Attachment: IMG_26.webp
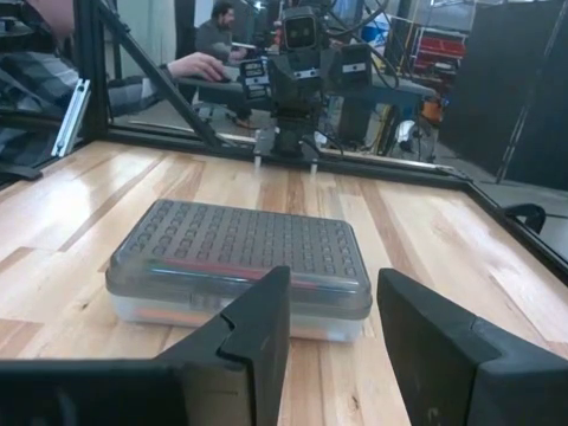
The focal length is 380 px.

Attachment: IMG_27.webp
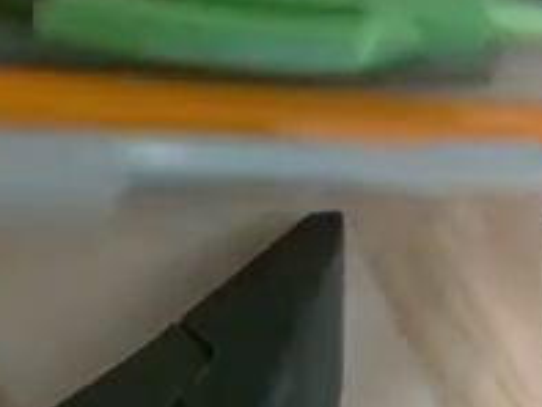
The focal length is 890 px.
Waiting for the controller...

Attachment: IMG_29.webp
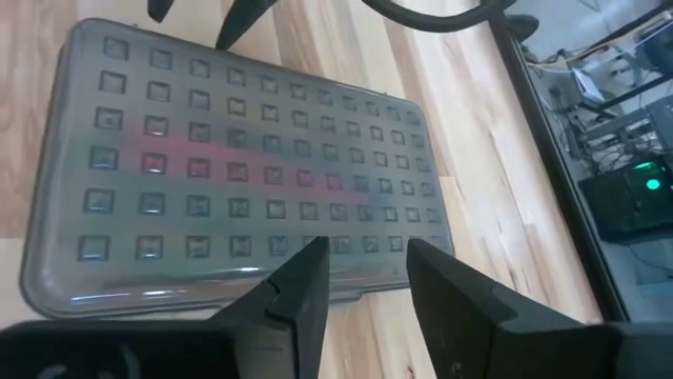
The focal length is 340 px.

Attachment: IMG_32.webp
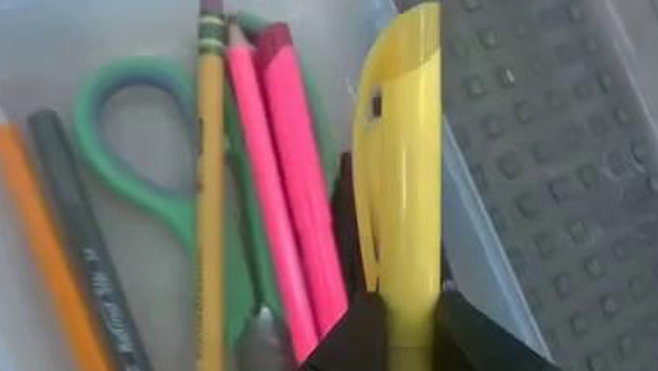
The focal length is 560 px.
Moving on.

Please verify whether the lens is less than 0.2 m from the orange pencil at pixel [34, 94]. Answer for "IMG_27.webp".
Yes
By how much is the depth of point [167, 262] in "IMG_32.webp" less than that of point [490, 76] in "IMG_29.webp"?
0.285 m
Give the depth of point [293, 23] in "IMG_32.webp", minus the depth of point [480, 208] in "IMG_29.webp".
-0.154 m
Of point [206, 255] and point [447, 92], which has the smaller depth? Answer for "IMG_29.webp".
Point [206, 255]
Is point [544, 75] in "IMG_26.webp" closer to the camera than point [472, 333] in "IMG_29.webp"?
No
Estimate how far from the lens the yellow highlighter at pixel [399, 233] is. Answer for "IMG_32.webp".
0.097 m
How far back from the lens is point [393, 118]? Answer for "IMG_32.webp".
0.100 m
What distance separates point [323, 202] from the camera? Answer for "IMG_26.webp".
0.610 m
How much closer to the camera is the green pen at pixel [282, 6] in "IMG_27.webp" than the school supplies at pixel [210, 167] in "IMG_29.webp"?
0.050 m
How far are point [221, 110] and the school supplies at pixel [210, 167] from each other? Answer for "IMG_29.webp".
0.030 m
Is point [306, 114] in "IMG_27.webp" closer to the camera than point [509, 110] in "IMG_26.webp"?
Yes
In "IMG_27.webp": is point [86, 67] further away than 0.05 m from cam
Yes
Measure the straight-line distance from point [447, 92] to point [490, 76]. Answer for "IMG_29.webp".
0.114 m
